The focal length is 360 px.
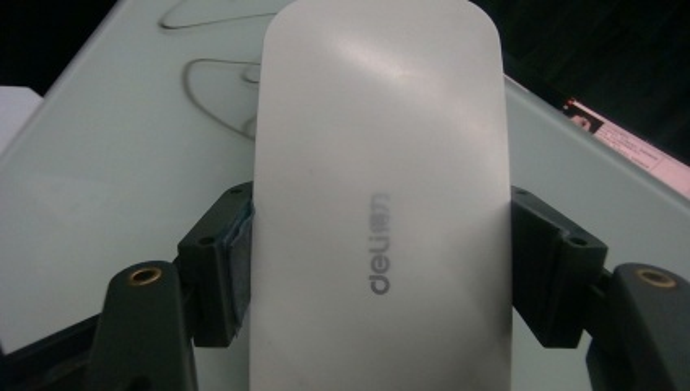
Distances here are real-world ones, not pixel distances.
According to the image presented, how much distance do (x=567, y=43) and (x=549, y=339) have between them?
1948mm

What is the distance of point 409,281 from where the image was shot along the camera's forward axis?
8.4cm

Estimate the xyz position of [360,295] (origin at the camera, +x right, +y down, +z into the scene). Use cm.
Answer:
(0.4, 2.4, 8.4)

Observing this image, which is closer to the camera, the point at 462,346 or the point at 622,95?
the point at 462,346

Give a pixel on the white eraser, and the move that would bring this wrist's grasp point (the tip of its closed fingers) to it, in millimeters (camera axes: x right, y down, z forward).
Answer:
(383, 188), offset (1, -8, -26)

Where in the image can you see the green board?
[104, 171]

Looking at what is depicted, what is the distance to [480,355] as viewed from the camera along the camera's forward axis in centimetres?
8.2

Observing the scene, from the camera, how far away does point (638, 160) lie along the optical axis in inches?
50.03

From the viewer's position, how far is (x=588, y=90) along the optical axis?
5.312 ft

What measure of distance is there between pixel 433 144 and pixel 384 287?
3.7 centimetres

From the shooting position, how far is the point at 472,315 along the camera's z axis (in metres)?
0.083

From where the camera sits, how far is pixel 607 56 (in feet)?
5.159

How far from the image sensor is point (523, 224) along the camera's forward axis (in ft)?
0.272

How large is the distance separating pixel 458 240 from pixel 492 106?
0.115ft

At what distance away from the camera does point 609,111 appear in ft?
5.300

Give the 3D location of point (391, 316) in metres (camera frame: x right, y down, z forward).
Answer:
(0.011, 0.029, 0.083)

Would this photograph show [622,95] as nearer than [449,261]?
No

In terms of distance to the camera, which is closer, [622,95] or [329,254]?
[329,254]
